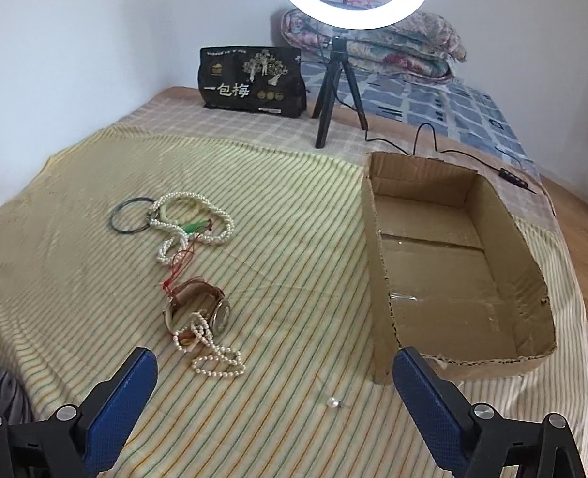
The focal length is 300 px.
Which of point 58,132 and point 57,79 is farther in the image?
point 58,132

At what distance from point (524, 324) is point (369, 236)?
0.616 ft

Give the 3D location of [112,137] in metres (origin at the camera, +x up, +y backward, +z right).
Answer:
(0.218, -0.507, -0.367)

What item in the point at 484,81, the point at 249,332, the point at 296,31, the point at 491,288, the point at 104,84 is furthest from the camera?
the point at 484,81

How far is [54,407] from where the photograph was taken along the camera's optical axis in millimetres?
163

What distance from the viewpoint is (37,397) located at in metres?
0.163

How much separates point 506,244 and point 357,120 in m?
0.408

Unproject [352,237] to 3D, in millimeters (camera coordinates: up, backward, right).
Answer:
(3, -323, 64)

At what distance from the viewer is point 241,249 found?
12.00 inches

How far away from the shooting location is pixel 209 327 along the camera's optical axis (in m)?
0.224

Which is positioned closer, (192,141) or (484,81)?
(192,141)

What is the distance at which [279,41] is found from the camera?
44.68 inches

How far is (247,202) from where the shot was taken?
1.184 ft

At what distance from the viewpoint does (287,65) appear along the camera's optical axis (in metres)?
0.513

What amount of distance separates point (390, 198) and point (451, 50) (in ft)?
3.060

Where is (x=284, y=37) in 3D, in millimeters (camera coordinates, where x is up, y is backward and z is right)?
(845, -1036, -23)

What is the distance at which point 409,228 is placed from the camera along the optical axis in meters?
0.333

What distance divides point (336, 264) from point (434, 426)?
22.9cm

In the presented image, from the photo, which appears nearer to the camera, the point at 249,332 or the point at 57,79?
the point at 249,332

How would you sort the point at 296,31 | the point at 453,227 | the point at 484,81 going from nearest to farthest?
the point at 453,227 < the point at 296,31 < the point at 484,81

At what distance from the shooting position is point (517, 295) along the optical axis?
24.3 centimetres

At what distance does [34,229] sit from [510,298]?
63.0 centimetres

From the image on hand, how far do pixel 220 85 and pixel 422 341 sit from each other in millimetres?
602
